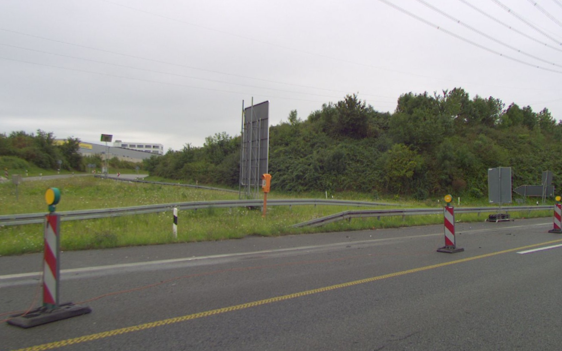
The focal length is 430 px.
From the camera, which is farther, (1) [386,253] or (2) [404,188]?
(2) [404,188]

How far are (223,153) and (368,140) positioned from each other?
2274 cm

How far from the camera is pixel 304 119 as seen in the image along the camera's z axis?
239ft

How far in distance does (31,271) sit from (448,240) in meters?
9.84

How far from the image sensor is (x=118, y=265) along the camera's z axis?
8110 millimetres

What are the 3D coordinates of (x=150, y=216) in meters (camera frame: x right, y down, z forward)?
(-4.86, 1.46, 15.72)

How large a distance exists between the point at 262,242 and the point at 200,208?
24.1 feet

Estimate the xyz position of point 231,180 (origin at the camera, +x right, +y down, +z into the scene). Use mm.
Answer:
(-7140, 654, 61793)

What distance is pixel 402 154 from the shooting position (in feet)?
178

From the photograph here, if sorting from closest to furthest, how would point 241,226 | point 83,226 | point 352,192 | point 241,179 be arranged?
point 83,226
point 241,226
point 241,179
point 352,192

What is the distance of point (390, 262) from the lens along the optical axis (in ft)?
29.8

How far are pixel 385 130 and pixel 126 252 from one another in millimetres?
59591

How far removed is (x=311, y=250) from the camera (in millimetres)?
10859

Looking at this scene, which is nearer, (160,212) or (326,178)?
(160,212)

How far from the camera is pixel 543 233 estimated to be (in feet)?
52.5

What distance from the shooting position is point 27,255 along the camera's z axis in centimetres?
936

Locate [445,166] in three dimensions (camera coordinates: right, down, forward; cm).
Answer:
(2101, -112, 5501)

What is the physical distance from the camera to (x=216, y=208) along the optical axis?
19787 mm

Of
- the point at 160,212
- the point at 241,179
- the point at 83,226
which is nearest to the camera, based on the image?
the point at 83,226

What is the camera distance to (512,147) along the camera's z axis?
65565mm

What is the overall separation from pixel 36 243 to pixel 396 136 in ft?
179

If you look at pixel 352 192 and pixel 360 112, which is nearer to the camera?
pixel 352 192

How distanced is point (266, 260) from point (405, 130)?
172ft
